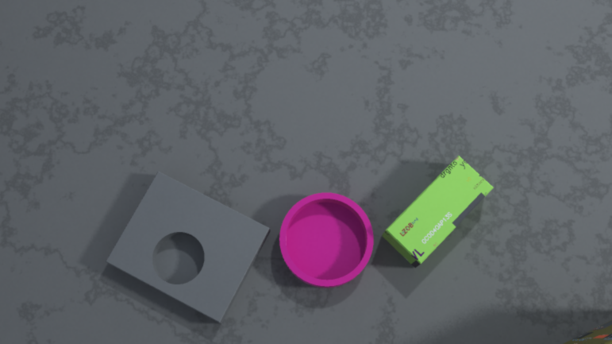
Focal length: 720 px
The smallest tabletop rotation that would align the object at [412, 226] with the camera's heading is 44°.
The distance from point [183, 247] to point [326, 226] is 3.7 in.
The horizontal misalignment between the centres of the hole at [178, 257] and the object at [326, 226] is 3.7 in.
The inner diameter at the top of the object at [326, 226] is 2.0 in.
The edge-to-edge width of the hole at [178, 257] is 1.3 in.
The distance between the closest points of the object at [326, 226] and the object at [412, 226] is 0.3 in.
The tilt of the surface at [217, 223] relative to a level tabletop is 0°.
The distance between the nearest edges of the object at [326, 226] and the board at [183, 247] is 0.3 in.
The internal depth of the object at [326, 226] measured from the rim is 0.4 in.
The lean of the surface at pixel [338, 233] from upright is 90°.
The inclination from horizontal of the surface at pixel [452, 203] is 0°.
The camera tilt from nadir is 14°.
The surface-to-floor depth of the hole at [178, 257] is 0.5 in.
